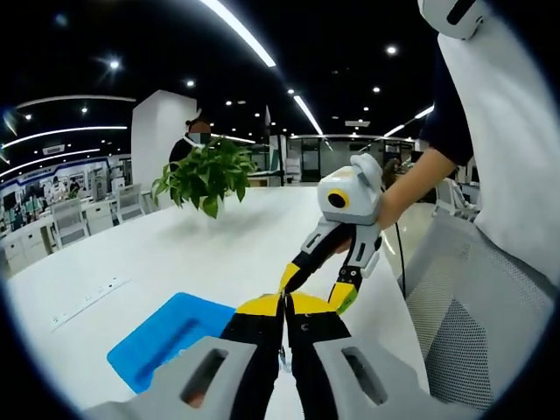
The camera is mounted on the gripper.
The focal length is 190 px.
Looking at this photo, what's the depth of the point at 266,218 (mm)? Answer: About 782 mm from the camera.
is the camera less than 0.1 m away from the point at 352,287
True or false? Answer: False.
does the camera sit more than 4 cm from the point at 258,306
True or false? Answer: True.
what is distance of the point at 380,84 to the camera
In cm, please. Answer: The point at 380,84 sits about 287.3 cm away.
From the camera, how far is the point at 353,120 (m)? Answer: 5.032 m, roughly.
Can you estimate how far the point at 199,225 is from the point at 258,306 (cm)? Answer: Straight line: 70.5 cm.
